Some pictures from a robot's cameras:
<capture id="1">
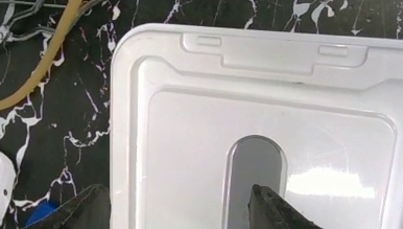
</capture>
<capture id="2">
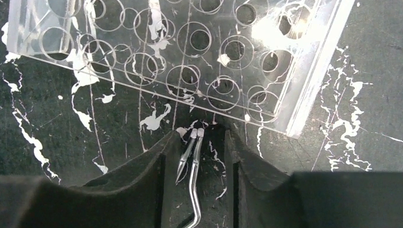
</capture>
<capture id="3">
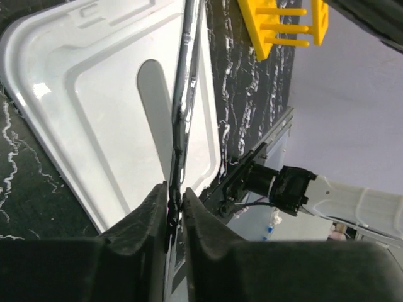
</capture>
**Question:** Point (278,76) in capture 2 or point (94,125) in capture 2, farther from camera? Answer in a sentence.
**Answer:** Between point (278,76) in capture 2 and point (94,125) in capture 2, the more distant from the lens is point (94,125) in capture 2.

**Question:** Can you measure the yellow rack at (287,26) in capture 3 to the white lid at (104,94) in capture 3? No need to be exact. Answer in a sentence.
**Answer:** The yellow rack at (287,26) in capture 3 and the white lid at (104,94) in capture 3 sit about 34 centimetres from each other.

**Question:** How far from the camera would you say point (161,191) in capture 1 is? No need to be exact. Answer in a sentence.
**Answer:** The camera is separated from point (161,191) in capture 1 by 31 centimetres.

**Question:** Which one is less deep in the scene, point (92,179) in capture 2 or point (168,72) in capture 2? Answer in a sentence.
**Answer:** From the camera's viewpoint, the closer of point (92,179) in capture 2 and point (168,72) in capture 2 is point (168,72) in capture 2.

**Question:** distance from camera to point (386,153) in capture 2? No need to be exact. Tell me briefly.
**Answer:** The depth at point (386,153) in capture 2 is 15 centimetres.

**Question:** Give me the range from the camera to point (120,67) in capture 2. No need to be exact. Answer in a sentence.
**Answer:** Point (120,67) in capture 2 has a depth from the camera of 15 centimetres.

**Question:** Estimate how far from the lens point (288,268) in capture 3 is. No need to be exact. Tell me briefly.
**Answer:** Point (288,268) in capture 3 is at a depth of 3 centimetres.

